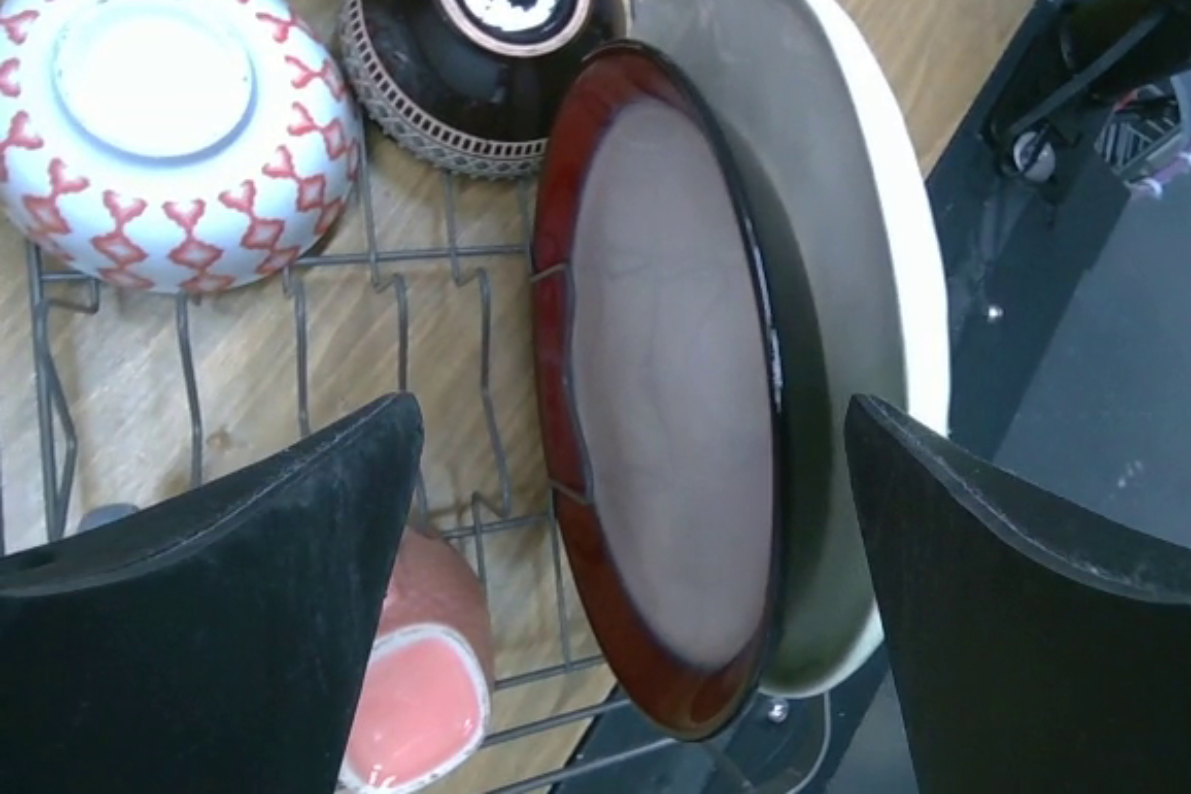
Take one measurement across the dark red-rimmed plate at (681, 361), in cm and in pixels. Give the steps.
True span ≈ 17.6 cm
Edges: (631, 42), (728, 722)
Apparent span = √((728 − 631)² + (722 − 42)²) = 687 px
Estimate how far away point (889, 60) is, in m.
0.442
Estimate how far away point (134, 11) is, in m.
0.231
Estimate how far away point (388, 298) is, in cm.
32.9
